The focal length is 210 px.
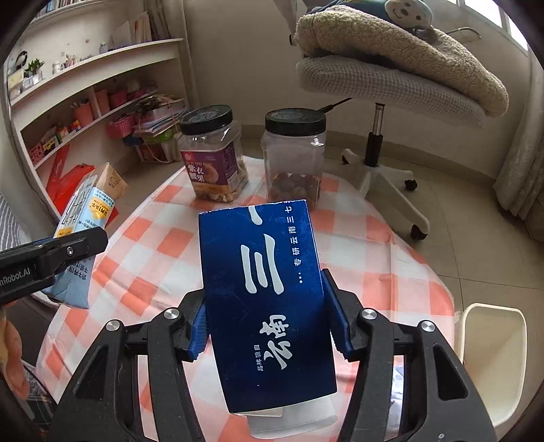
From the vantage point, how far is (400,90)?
25.5 cm

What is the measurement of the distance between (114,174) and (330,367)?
0.207m

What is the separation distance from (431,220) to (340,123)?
707 millimetres

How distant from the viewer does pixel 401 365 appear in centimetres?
16.6

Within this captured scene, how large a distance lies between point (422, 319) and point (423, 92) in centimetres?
36.8

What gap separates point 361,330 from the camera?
70 mm

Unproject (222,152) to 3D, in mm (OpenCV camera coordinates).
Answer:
(-79, -111, 316)

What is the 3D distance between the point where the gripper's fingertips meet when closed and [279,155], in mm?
214

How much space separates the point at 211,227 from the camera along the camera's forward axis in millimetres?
103

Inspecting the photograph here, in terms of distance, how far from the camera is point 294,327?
3.50 inches

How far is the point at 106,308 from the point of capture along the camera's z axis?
0.777 ft

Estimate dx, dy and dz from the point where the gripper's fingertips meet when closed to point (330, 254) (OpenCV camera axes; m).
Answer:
(0.084, 0.010, 0.166)

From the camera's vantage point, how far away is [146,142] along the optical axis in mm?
1037

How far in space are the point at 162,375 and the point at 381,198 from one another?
2.875ft

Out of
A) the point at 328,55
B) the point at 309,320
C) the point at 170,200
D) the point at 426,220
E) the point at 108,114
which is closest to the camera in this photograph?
the point at 309,320

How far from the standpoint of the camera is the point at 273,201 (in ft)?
1.228

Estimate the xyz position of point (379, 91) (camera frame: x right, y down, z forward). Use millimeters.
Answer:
(185, -224, 273)

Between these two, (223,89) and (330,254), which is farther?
(223,89)

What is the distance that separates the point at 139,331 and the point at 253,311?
0.174ft

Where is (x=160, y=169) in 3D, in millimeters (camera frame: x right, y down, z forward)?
(-670, -317, 1106)

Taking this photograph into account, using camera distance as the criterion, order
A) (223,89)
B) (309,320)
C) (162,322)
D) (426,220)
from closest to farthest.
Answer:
(162,322) → (309,320) → (426,220) → (223,89)

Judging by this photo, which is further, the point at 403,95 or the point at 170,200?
the point at 170,200

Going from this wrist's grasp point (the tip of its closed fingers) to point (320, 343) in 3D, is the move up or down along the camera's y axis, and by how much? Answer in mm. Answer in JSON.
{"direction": "down", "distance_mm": 22}

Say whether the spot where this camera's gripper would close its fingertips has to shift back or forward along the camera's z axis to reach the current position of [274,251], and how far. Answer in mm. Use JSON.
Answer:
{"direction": "back", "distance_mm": 29}

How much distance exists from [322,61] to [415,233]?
1.995ft

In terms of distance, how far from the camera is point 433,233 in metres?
0.624
